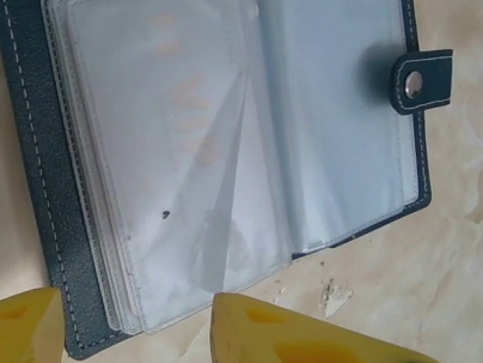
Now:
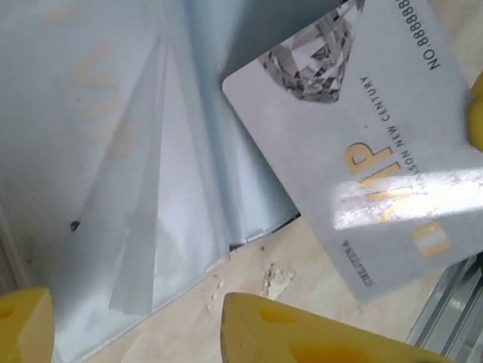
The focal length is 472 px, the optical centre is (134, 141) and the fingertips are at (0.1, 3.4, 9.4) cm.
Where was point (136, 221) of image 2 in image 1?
[214, 218]
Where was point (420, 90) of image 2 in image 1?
[464, 118]
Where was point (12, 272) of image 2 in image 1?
[116, 246]
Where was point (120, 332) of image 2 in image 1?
[194, 310]
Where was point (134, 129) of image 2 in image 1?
[217, 143]
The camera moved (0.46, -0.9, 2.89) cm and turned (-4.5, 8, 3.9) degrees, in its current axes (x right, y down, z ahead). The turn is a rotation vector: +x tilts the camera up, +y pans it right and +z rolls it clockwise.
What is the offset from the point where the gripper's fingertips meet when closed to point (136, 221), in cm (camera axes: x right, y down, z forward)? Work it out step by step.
Match in image 1: (214, 218)
Lens distortion: small
Corrected for the turn = (214, 218) rotated by (4.5, -8, -3.9) degrees = (151, 176)
Disparity in y = 176 - 221 = -45 px
Pixels from centre = 176 - 141 = 35 px
Depth = (focal length * move down - pixels from centre * move ahead) / disparity = (472 * (-0.9) - 35 * 2.89) / (-45) = (-424.8 - 101.15) / (-45) = -525.95 / (-45) = 11.7 cm
Right of the camera = (x - centre x) * depth / focal length = (136 - 134) * 11.7 / 472 = 0.0 cm
Down from the camera = (y - centre y) * depth / focal length = (221 - 141) * 11.7 / 472 = 2.0 cm
Offset = (right, down, depth) - fingertips = (0.0, 2.0, 11.7) - (0.1, 3.4, 9.4) = (-0.1, -1.4, 2.3) cm
Is that point where the fingertips would close? no
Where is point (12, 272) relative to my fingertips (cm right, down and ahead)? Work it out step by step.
Match in image 1: (116, 246)
Lens distortion: small
Corrected for the turn = (116, 246) rotated by (4.5, -8, -3.9) degrees = (56, 212)
Disparity in y = 212 - 272 = -60 px
Pixels from centre = 212 - 141 = 71 px
Depth = (focal length * move down - pixels from centre * move ahead) / disparity = (472 * (-0.9) - 71 * 2.89) / (-60) = (-424.8 - 205.19) / (-60) = -629.99 / (-60) = 10.5 cm
Right of the camera = (x - centre x) * depth / focal length = (12 - 134) * 10.5 / 472 = -2.7 cm
Down from the camera = (y - centre y) * depth / focal length = (272 - 141) * 10.5 / 472 = 2.9 cm
Offset = (right, down, depth) - fingertips = (-2.7, 2.9, 10.5) - (0.1, 3.4, 9.4) = (-2.8, -0.5, 1.1) cm
Is that point where the fingertips would close? maybe
